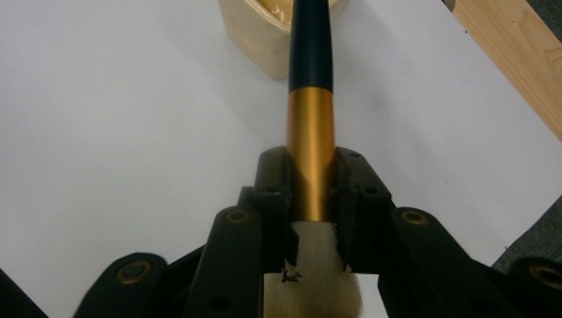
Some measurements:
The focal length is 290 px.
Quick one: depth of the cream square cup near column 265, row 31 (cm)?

18.7 cm

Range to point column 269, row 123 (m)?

0.285 m

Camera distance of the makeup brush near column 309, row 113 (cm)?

9.9 cm

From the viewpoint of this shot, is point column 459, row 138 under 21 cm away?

nope

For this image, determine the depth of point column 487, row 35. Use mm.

329 mm

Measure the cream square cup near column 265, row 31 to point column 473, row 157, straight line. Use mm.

259 mm

